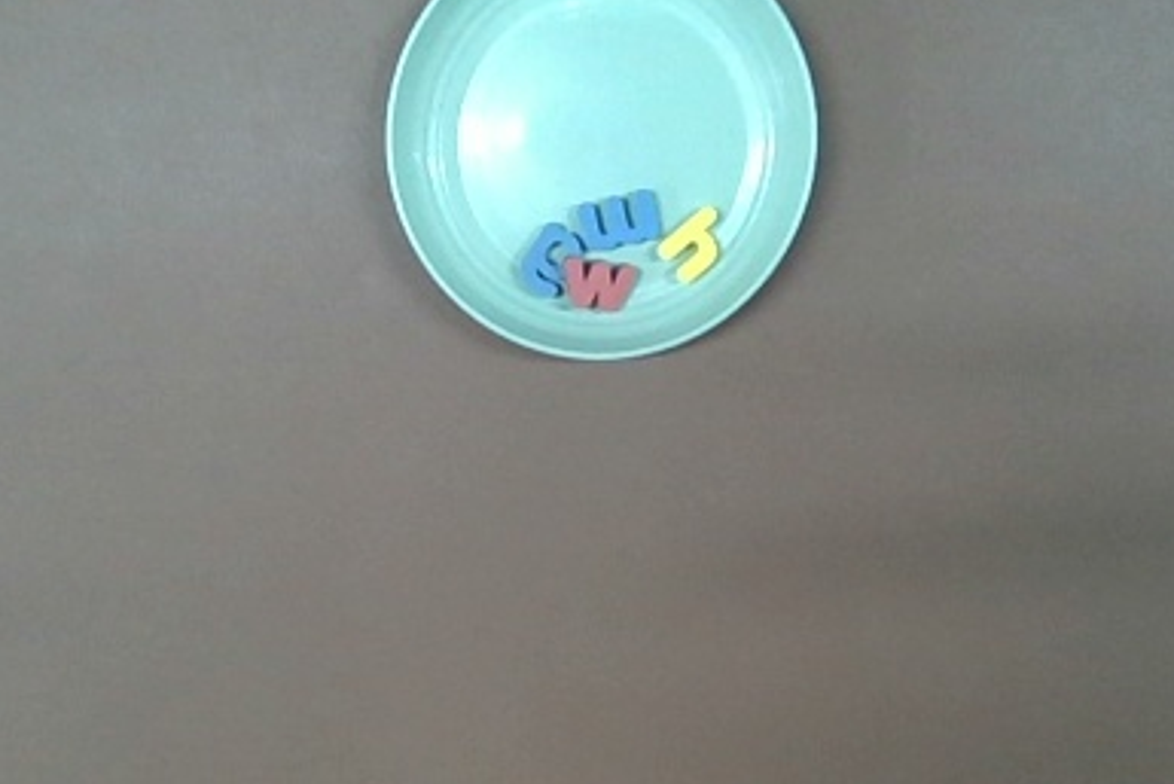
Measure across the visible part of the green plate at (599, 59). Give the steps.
Real size ≈ 19.8 cm
Edge pixels: (388, 135), (815, 135)
Size in the image = 815 - 388 = 427 px
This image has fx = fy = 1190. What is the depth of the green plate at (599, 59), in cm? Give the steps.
Distance from the camera = focal length * real size / size in the image = 1190 * 19.8 / 427 = 55.2 cm
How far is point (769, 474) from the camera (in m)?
0.60
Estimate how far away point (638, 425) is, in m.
0.60
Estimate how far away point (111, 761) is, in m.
0.66
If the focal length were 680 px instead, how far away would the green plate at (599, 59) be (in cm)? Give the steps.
Distance from the camera = focal length * real size / size in the image = 680 * 19.8 / 427 = 31.5 cm
